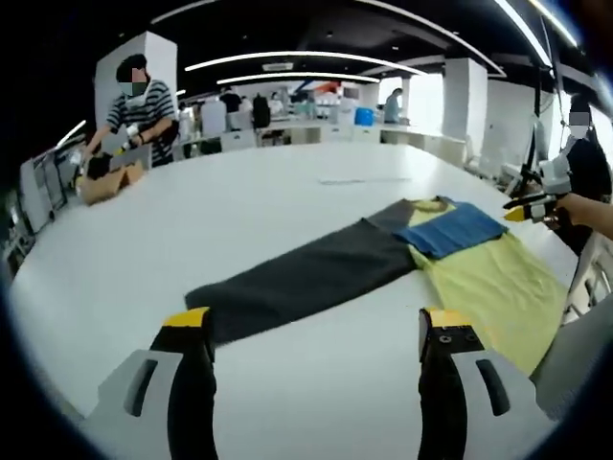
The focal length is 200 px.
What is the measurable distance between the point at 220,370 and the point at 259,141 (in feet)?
8.017

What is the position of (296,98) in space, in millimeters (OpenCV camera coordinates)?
(-547, -3827, 5234)

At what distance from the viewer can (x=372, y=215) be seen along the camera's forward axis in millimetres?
395

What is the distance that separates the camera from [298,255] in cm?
29.2

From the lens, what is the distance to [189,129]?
2.016 meters

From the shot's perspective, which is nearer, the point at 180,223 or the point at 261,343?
the point at 261,343

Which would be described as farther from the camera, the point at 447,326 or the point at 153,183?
the point at 153,183

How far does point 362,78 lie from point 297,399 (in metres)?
7.172

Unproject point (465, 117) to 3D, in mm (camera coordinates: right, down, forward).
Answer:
(2851, -2037, 2611)

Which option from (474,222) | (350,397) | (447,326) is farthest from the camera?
(474,222)

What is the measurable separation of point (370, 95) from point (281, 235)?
6.805 m

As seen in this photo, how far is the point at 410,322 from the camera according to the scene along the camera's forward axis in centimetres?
19.4

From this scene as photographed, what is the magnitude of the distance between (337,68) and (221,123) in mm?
4943

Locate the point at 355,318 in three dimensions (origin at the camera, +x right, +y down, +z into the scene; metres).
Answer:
(0.047, 0.105, 0.210)

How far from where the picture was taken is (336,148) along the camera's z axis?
951 mm

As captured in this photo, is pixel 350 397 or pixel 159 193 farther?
pixel 159 193

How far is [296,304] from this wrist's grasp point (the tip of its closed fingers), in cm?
11.2

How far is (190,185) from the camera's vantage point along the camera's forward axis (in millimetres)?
582

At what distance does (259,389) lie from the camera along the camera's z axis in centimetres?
13.6

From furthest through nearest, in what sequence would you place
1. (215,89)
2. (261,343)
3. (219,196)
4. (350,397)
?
(215,89), (219,196), (261,343), (350,397)

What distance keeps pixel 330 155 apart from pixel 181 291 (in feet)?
2.451

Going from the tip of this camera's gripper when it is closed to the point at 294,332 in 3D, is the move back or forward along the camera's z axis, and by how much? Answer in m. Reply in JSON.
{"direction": "forward", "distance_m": 0.073}

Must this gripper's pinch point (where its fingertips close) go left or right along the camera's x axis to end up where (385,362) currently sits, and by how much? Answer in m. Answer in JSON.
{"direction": "right", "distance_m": 0.073}

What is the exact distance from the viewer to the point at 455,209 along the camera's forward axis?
1.302 feet

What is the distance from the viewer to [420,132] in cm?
245.7

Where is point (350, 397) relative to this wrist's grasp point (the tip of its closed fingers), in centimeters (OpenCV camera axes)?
(3.4, 10.3, 0.6)

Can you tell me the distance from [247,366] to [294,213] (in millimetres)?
298
